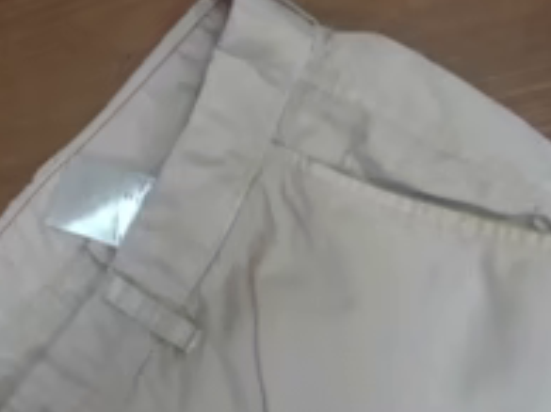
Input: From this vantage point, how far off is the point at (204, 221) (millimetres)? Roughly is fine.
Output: I'd say 435 mm.
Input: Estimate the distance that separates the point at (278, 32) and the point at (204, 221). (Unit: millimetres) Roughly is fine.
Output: About 102 mm apart.
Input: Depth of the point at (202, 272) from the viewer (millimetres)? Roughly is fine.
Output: I'd say 429 mm.
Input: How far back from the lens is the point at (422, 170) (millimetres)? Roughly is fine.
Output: About 448 mm from the camera.
